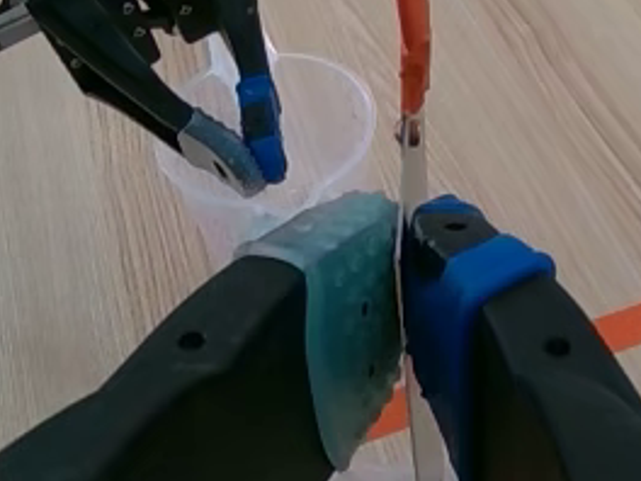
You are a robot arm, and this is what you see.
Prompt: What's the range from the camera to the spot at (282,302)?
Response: Roughly 0.098 m from the viewpoint.

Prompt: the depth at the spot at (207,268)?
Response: Looks like 0.493 m.

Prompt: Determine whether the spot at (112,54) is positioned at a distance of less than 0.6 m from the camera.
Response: Yes.

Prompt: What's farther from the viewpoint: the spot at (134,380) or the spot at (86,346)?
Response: The spot at (86,346), by depth.

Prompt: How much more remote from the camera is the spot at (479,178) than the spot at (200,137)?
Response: 0.207 m more distance.

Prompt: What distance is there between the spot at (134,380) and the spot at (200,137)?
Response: roughly 0.214 m

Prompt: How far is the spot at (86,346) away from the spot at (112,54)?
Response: Close to 0.205 m.

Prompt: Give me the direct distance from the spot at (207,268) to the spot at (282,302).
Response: My estimate is 0.398 m.

